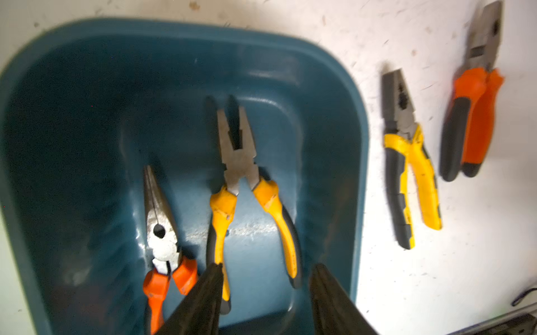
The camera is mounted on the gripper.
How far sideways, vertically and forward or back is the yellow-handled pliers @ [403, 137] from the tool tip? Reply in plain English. 0.127 m to the right, 0.032 m up and 0.105 m forward.
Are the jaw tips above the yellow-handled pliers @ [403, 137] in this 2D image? No.
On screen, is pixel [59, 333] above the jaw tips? No.
